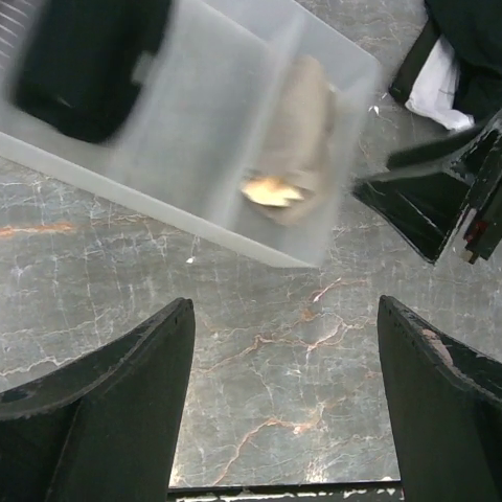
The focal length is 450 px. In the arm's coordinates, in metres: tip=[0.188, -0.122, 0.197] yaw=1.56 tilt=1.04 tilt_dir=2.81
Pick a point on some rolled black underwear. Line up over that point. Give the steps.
Rolled black underwear: pixel (89, 65)
Spot straight below the gripper: (159, 297)
Error right in the image ≈ -0.051 m
Error up in the image ≈ 0.147 m
Image right, in the arm's axes = (cos(yaw), sin(yaw)) = (cos(1.56), sin(1.56)) = (0.011, 1.000)
Image up, in the arm's axes = (-sin(yaw), cos(yaw)) = (-1.000, 0.011)
Move = error right × image right + error up × image up = -0.051 × (0.011, 1.000) + 0.147 × (-1.000, 0.011) = (-0.148, -0.049) m
Goal = tip + move = (0.188, -0.122) + (-0.148, -0.049) = (0.040, -0.171) m
Distance to move = √((-0.148)² + (-0.049)²) = 0.156 m
Lined up before moving (within 0.02 m)? 0.156 ≥ 0.02, so no
